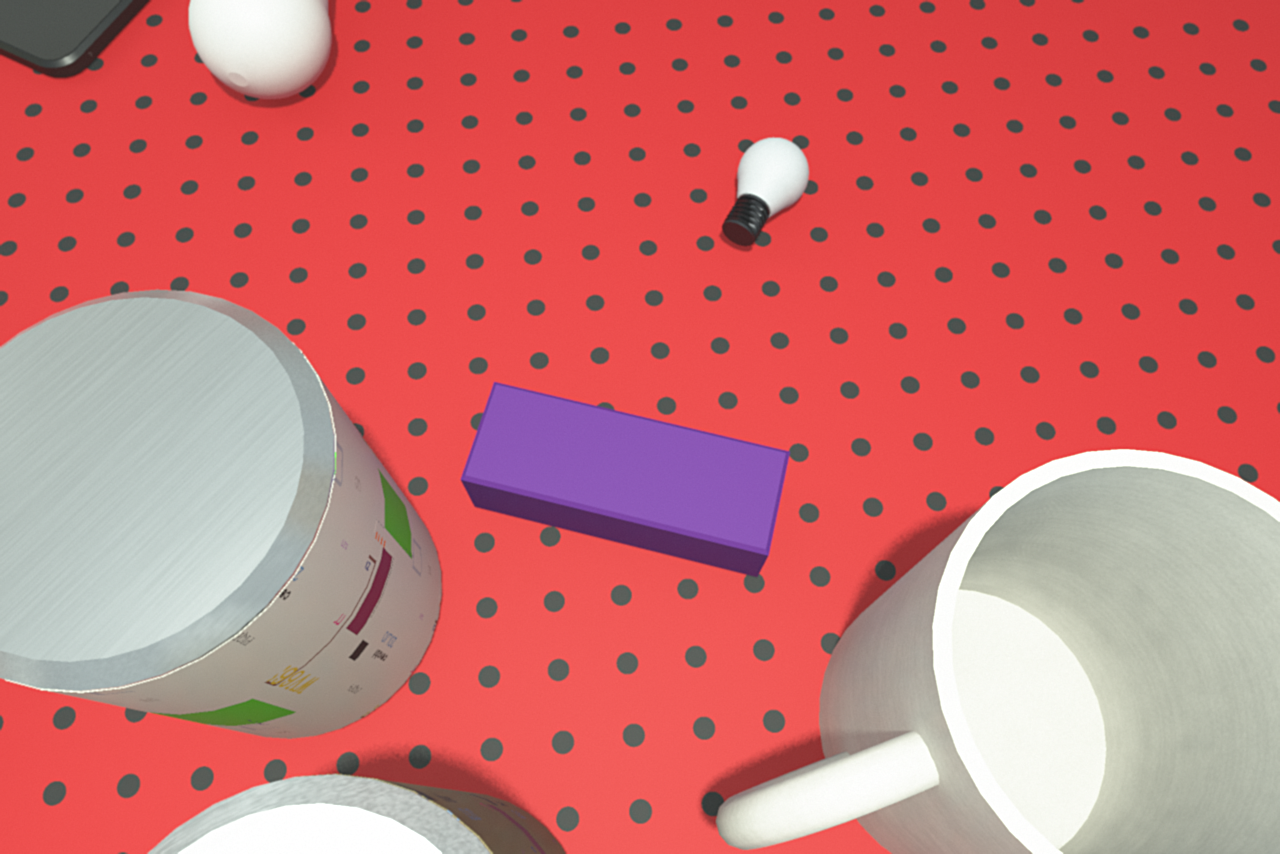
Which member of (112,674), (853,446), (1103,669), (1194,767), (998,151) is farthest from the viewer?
(998,151)

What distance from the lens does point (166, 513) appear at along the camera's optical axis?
0.521ft

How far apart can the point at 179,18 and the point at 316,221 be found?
10.7cm

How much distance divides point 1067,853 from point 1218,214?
0.699 ft

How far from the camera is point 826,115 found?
329 mm

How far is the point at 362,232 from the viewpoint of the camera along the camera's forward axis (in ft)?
1.017

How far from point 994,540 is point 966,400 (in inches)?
3.35

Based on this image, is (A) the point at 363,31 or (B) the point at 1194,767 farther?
(A) the point at 363,31

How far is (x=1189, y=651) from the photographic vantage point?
8.17 inches

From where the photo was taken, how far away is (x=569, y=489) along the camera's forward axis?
249 millimetres

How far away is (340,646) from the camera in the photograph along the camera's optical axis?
0.196 m

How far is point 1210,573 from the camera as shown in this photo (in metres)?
0.190

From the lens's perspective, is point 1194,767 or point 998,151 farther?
point 998,151

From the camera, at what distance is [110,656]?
5.90 inches

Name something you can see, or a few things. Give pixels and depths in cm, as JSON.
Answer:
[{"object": "block", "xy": [626, 478], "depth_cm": 25.0}, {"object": "can", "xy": [200, 524], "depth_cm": 15.8}]

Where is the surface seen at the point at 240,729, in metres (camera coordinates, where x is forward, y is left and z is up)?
(0.220, 0.093, -0.070)

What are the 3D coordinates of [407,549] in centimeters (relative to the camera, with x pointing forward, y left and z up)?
(22.1, 5.4, -2.9)
